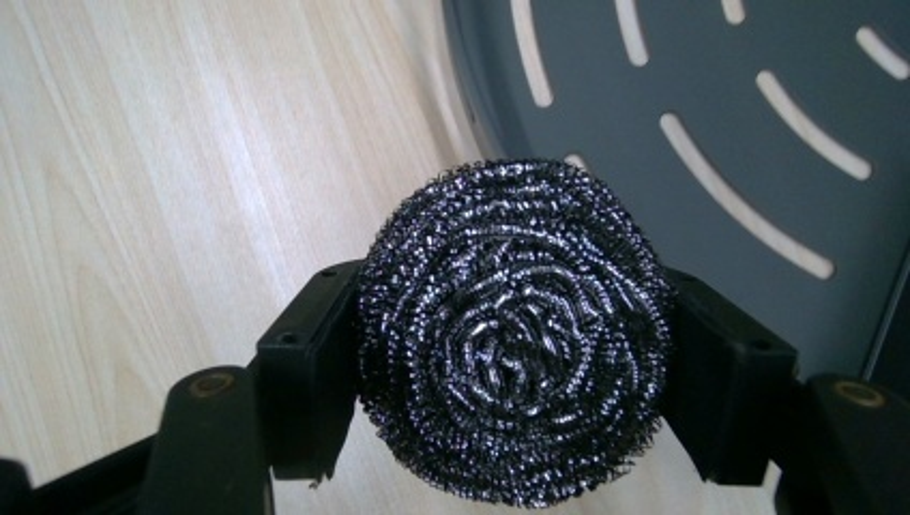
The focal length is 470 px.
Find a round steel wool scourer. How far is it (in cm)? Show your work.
Pixel: (516, 295)
Edges: (361, 333), (668, 333)
Span in pixels = 668 - 361 = 307 px
True span: about 4.6 cm
Distance = focal length * true span / span in pixels = 470 * 4.6 / 307 = 7.0 cm
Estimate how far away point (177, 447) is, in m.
0.051
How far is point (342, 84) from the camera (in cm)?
18.3
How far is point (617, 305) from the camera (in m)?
0.066
